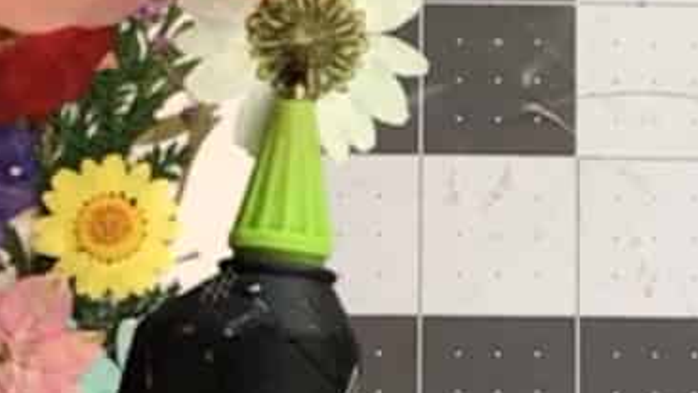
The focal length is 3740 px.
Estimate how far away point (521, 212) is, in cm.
66.2
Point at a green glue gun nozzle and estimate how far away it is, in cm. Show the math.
Pixel: (287, 191)
Edge pixels: (281, 258), (292, 94)
Apparent size = sqrt((292 - 281)^2 + (258 - 94)^2) = 164 px
Actual size ≈ 2.3 cm
Depth = focal length * actual size / apparent size = 3740 * 2.3 / 164 = 52.5 cm
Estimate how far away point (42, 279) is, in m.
0.647
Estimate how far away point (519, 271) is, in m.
0.661
